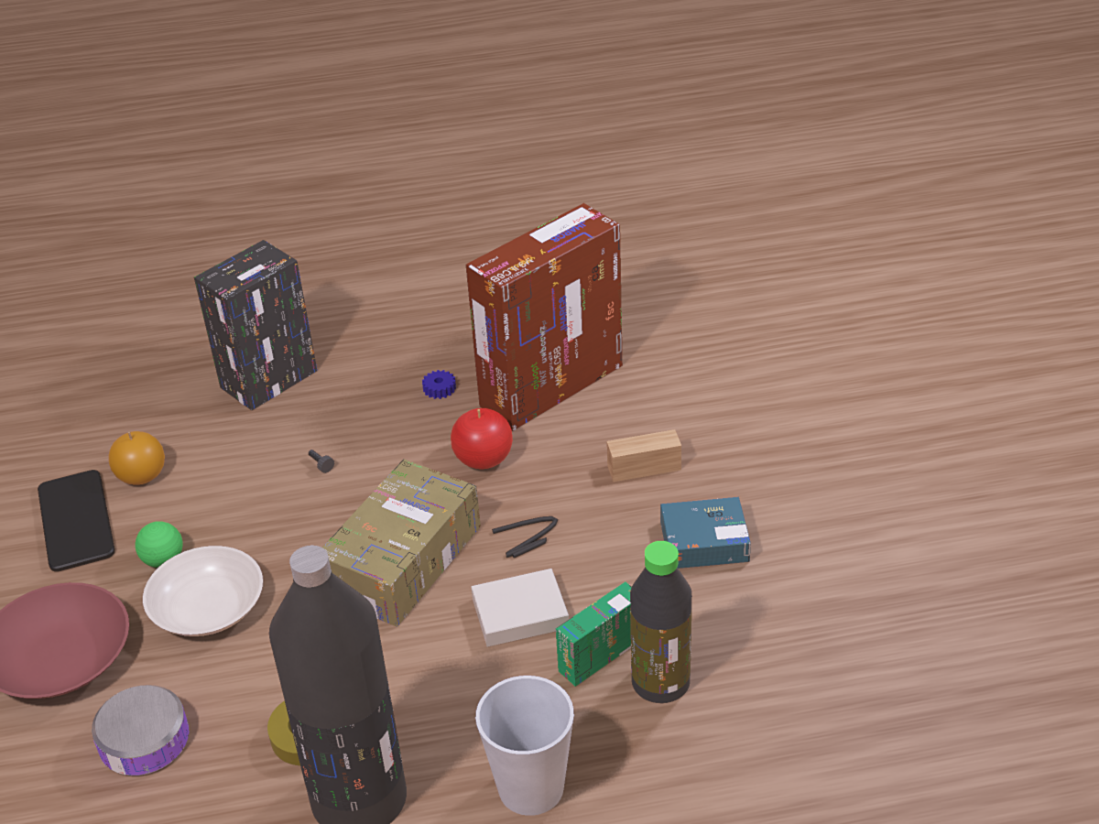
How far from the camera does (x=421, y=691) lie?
1502mm

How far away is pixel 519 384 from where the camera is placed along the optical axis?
175.0 centimetres

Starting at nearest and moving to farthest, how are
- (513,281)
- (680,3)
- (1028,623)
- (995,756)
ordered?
(995,756) < (1028,623) < (513,281) < (680,3)

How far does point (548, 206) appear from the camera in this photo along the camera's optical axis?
213.4 centimetres

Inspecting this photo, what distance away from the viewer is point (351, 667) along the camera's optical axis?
1.241 metres

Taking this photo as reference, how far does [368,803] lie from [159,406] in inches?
26.58

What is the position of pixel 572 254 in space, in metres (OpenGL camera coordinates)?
(0.026, 0.173, -1.701)

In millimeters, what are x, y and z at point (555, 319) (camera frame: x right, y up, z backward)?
(7, 103, -1737)

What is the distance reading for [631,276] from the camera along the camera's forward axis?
2.001 metres

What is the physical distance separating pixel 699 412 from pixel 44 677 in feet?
2.518

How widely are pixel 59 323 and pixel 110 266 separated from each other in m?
0.128

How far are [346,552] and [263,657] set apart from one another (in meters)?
0.132

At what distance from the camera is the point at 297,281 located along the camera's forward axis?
5.874ft

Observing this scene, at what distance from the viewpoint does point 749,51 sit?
2442mm

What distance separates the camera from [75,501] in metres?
1.716

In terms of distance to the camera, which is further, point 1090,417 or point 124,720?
point 1090,417

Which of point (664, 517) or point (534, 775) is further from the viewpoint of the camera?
point (664, 517)
